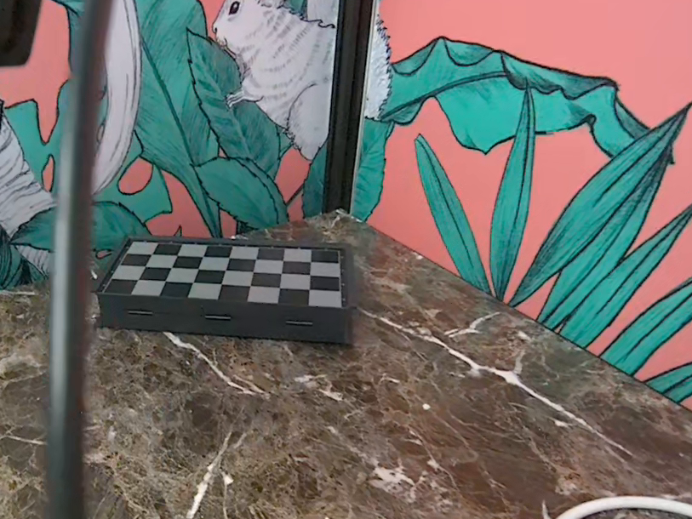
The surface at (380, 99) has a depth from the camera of 30.2 inches.
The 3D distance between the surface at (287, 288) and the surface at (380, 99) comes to 12.5 inches.
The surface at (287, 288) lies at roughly 21.0 inches from the camera.
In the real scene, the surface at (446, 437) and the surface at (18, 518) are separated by 12.1 inches, point to point.
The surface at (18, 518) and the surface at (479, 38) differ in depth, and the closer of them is the surface at (18, 518).
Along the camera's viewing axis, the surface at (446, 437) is 17.3 inches out.
